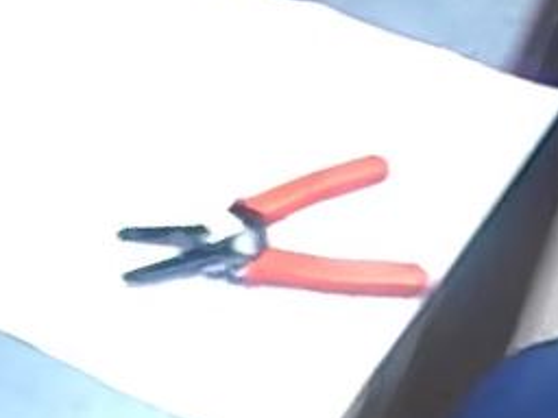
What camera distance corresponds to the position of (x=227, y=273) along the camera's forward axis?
2.206 ft

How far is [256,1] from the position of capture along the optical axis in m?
0.865

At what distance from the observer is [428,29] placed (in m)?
0.837

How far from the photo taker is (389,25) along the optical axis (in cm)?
83.4

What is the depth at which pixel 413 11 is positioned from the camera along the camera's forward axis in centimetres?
85.0

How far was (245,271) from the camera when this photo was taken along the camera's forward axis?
671mm

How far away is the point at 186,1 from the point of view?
35.01 inches
